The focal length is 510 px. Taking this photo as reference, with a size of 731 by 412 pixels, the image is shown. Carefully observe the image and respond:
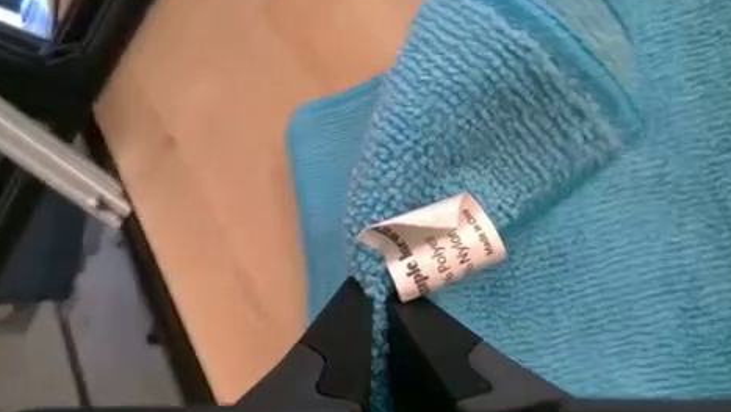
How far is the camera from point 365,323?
0.267ft

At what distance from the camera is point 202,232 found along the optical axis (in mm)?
262

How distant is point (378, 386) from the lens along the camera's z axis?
9.4 cm

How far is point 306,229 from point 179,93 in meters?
0.143

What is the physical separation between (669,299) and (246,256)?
173 mm

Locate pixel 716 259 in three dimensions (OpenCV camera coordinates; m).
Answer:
(0.083, 0.013, 0.125)

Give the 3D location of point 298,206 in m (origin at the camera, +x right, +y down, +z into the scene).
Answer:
(-0.030, 0.000, 0.221)

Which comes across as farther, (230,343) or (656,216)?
(230,343)

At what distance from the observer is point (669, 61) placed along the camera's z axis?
0.133m

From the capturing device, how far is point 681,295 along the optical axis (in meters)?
0.127

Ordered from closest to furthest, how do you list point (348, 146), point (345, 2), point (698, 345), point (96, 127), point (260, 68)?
point (698, 345), point (348, 146), point (345, 2), point (260, 68), point (96, 127)

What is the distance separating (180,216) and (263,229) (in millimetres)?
68

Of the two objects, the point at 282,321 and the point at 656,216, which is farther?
the point at 282,321

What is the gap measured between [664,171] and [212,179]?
0.206 m

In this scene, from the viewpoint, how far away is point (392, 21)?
21.4 centimetres

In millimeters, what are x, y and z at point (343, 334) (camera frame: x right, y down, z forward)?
(-4, 19, 77)

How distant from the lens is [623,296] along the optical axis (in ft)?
0.433

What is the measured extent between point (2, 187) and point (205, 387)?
0.295m

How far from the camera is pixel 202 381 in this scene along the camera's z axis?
0.242m

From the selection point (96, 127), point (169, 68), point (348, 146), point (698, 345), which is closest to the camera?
point (698, 345)

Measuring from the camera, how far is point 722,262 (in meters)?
0.125

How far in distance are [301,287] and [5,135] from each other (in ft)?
0.726

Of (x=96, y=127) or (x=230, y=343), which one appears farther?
(x=96, y=127)
